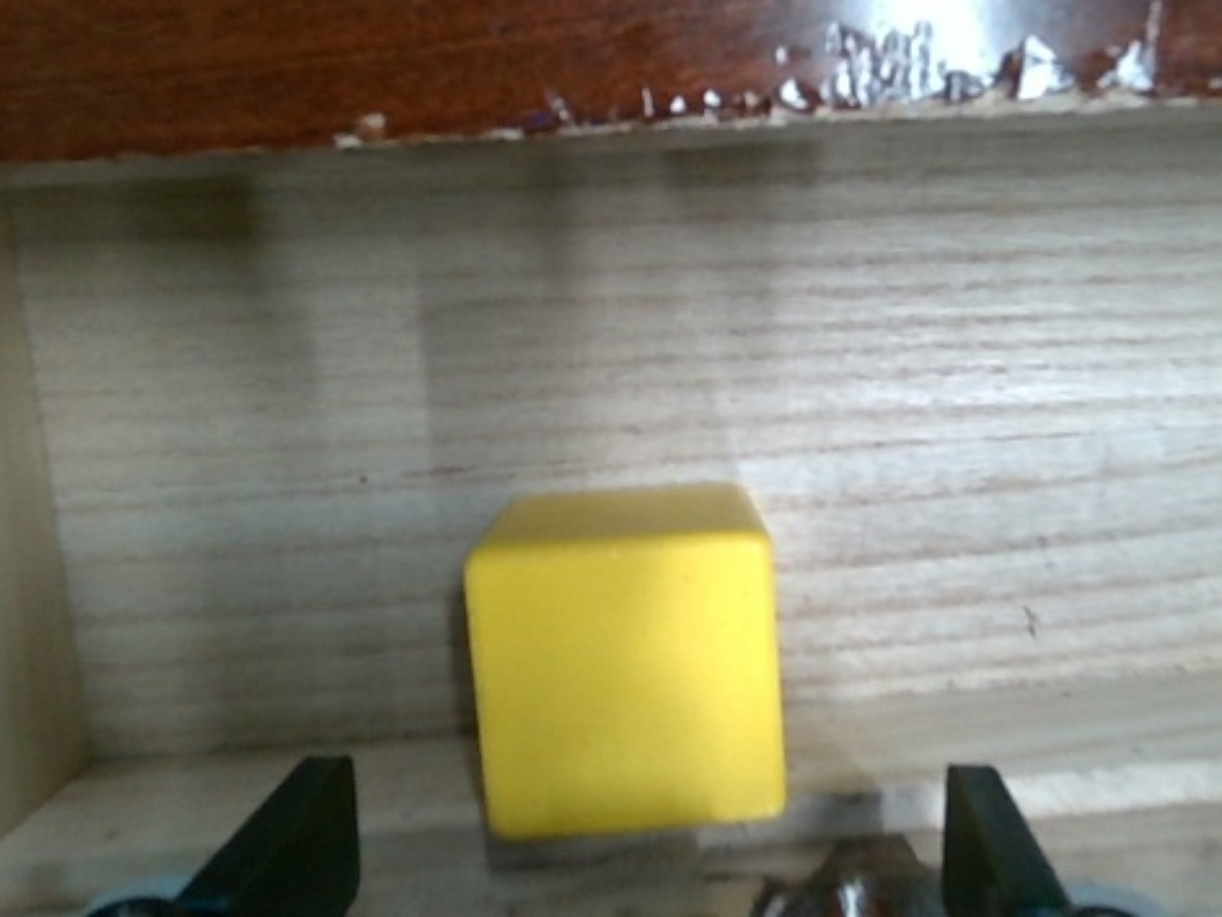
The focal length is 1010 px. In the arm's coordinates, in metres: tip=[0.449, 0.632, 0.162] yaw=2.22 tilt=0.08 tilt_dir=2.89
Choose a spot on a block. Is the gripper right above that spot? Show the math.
Block: at (625, 664)
Going straight down, the gripper lands at: (660, 787)
Offset right in the picture ≈ -0.006 m
Offset up in the picture ≈ 0.021 m
Picture right, in the arm's axes = (cos(yaw), sin(yaw)) = (cos(2.22), sin(2.22)) = (-0.605, 0.797)
Picture up, in the arm's axes = (-sin(yaw), cos(yaw)) = (-0.797, -0.605)
Move = offset right × picture right + offset up × picture up = -0.006 × (-0.605, 0.797) + 0.021 × (-0.797, -0.605) = (-0.013, -0.017) m
New position = tip + move = (0.449, 0.632) + (-0.013, -0.017) = (0.436, 0.615) m
Length of the move = √((-0.013)² + (-0.017)²) = 0.021 m
Lined up (within 0.02 m)? 0.021 ≥ 0.02, so no
